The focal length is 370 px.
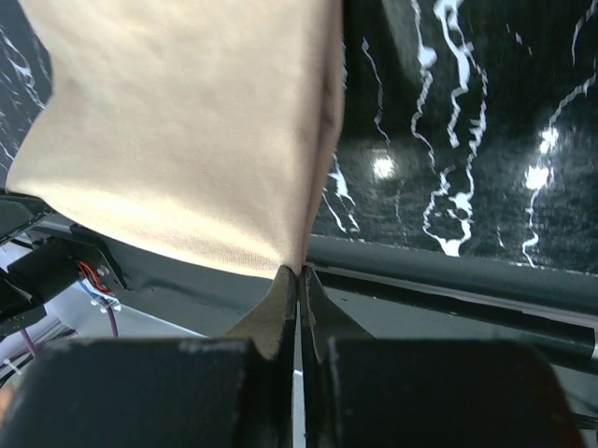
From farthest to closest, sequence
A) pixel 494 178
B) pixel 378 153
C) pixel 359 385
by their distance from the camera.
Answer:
pixel 378 153
pixel 494 178
pixel 359 385

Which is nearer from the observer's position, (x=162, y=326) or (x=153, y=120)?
(x=153, y=120)

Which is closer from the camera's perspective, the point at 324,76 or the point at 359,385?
the point at 359,385

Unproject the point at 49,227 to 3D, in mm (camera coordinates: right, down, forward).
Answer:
(-334, -1, 479)

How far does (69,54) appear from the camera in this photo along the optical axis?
0.773 feet

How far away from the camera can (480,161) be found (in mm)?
162

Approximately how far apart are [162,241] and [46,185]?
102mm

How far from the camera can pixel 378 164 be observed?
0.189 metres

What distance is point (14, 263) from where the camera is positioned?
1.399 feet

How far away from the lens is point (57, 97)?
0.813ft

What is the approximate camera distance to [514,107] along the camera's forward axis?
0.473ft

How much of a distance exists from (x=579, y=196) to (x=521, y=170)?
0.081ft

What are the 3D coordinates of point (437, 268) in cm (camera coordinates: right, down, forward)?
(7.7, 2.3, 20.9)

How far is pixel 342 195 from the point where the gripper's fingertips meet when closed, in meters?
0.077

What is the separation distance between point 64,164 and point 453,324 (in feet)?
0.865

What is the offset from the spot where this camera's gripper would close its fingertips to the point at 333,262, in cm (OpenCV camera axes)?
(2.2, 0.4, 10.1)

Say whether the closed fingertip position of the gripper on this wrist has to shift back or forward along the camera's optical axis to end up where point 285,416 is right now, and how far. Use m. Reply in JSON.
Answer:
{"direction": "back", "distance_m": 0.089}

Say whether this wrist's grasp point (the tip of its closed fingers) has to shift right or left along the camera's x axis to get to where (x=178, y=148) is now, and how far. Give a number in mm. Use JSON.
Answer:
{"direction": "left", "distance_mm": 68}

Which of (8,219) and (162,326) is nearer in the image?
(8,219)

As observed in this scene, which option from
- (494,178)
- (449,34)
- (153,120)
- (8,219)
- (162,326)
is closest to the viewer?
(449,34)

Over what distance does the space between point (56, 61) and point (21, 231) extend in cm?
12.2

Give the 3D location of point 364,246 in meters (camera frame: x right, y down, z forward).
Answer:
(0.038, 0.012, 0.227)

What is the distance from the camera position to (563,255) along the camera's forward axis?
167 mm

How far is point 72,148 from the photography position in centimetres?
23.2

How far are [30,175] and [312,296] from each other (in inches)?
9.16

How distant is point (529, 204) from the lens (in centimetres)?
16.2

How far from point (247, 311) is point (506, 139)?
25.5cm
